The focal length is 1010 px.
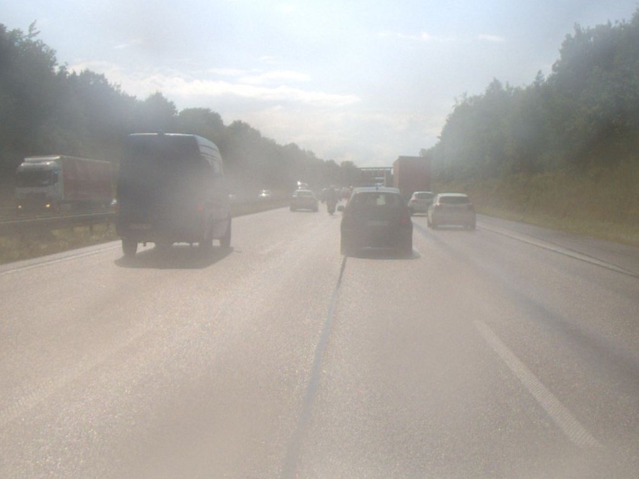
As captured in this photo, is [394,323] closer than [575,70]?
Yes

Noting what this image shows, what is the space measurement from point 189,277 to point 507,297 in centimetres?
572

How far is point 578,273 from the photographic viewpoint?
18.6 meters

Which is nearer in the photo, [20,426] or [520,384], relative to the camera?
[20,426]

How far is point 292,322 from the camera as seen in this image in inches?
461

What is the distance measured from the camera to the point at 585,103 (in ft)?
219

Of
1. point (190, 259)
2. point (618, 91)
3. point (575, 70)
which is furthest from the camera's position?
point (575, 70)

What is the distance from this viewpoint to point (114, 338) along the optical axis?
34.4 feet

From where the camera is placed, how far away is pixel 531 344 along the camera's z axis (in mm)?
10025

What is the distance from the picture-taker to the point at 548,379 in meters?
8.13

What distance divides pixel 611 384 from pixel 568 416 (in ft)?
4.46

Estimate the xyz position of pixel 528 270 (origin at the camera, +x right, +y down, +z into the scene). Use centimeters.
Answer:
(408, 57, 1951)

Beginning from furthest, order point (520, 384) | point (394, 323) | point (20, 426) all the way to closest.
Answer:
point (394, 323)
point (520, 384)
point (20, 426)

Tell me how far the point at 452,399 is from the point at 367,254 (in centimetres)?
1643

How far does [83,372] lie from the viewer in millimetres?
8535

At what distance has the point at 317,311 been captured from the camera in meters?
12.6

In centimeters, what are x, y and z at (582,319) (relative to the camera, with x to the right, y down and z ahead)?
(315, 91, 1194)

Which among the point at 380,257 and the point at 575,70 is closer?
the point at 380,257

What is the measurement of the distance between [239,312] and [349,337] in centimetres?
238

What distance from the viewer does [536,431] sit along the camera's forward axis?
6488 millimetres

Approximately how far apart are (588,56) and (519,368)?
223ft

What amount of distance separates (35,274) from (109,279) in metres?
1.69

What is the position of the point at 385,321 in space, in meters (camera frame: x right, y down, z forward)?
(0.77, 0.90, 11.70)
